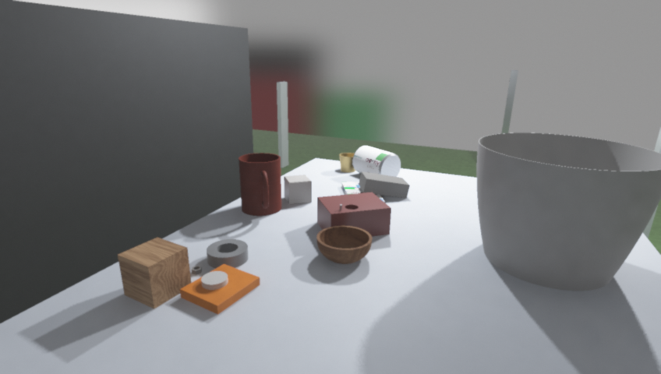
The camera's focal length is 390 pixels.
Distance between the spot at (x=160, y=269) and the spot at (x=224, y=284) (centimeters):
8
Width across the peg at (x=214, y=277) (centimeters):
3
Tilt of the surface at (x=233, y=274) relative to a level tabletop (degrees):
0
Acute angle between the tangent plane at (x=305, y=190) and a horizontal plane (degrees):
90
